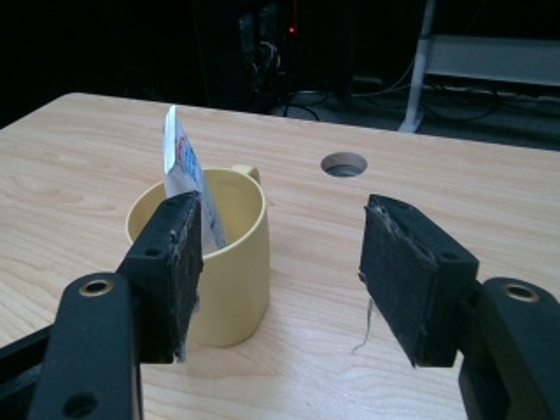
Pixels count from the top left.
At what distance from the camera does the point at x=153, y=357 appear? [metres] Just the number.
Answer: 0.076
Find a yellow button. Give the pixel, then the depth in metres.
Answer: no yellow button in view
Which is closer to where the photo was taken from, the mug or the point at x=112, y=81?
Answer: mug
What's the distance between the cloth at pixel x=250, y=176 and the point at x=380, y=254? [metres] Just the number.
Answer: not in frame
